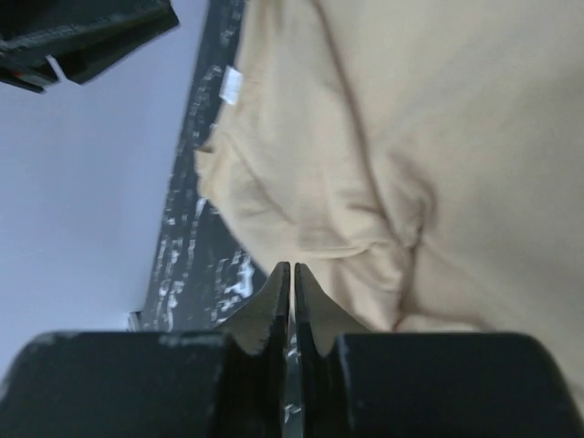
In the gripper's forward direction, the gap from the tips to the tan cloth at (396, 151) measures 7.7 centimetres.
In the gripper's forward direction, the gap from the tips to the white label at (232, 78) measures 25.2 centimetres.
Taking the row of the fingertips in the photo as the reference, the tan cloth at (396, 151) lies above it.
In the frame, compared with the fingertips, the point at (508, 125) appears higher.
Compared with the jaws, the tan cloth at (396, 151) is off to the right.
